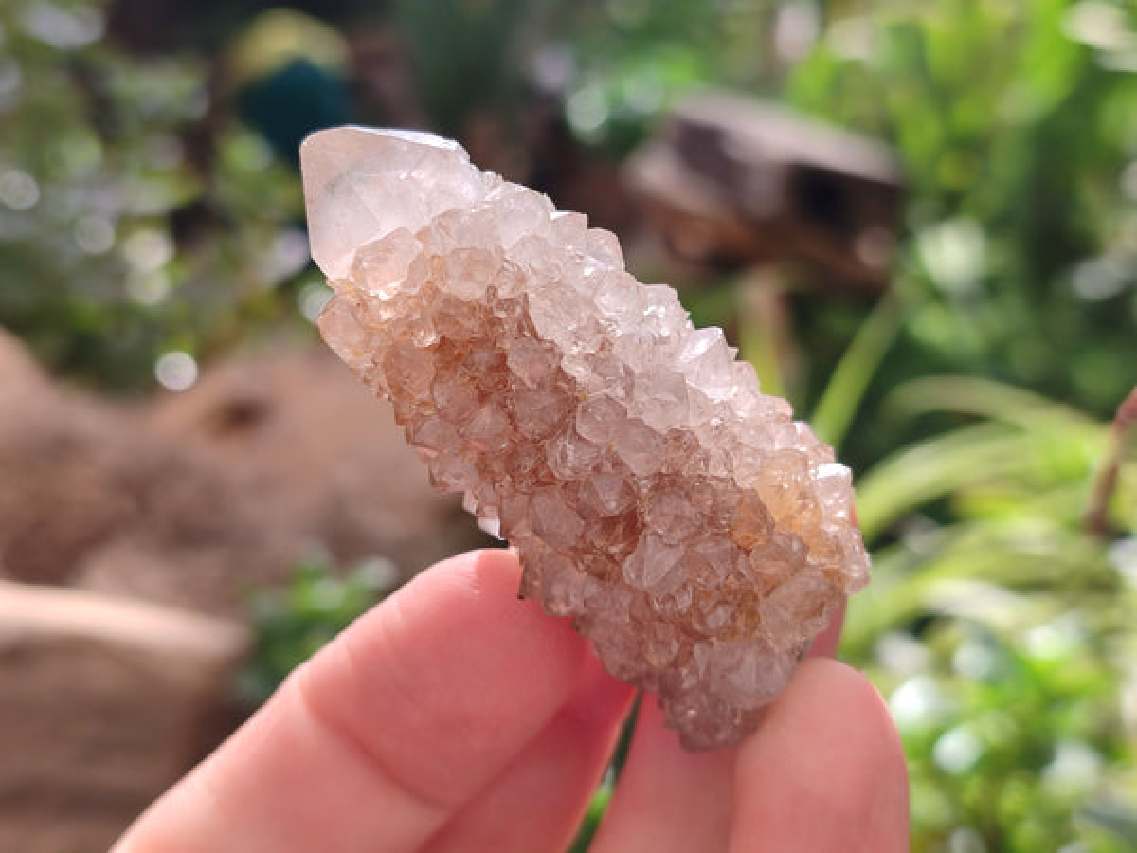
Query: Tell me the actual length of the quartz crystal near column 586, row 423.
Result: 63 mm
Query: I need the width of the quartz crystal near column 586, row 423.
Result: 25 mm
